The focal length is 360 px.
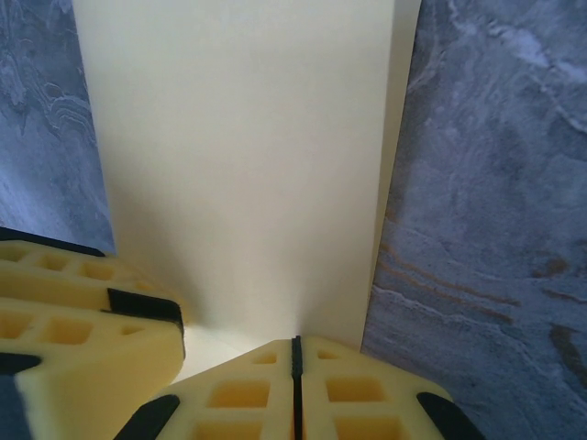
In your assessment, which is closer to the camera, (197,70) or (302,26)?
(302,26)

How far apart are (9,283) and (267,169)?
77 mm

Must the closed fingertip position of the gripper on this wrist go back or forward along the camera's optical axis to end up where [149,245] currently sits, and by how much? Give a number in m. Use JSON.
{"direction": "forward", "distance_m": 0.035}

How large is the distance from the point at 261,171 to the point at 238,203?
1.2cm

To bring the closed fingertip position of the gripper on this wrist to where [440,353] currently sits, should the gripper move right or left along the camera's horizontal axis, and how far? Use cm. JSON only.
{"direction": "right", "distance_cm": 2.9}

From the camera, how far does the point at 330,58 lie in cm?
7.6

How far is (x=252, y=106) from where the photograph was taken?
0.090 m

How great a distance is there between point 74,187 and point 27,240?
0.046 meters

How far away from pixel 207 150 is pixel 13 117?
144mm

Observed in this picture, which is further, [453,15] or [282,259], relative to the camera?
[282,259]

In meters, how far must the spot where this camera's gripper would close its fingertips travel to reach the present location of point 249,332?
0.019

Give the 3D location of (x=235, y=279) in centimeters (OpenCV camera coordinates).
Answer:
(-1.7, 1.7, 10.4)

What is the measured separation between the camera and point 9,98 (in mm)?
178

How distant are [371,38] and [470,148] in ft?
0.096

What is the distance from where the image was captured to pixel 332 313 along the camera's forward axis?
8.8 cm

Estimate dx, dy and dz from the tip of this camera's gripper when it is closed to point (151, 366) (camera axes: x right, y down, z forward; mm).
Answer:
(-39, 3, 0)

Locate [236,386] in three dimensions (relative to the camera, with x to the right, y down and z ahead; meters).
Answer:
(-0.012, 0.033, 0.070)

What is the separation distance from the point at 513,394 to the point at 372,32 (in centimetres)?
7.5

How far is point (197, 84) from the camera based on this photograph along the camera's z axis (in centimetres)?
10.0

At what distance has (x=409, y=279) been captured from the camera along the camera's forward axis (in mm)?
76

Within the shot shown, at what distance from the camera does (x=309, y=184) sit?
0.277 ft

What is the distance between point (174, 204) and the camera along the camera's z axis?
0.378 feet

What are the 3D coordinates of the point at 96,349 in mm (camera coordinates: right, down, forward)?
(-45, 29, 81)

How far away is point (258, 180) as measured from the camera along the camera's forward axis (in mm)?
93

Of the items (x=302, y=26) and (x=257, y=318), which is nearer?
(x=302, y=26)
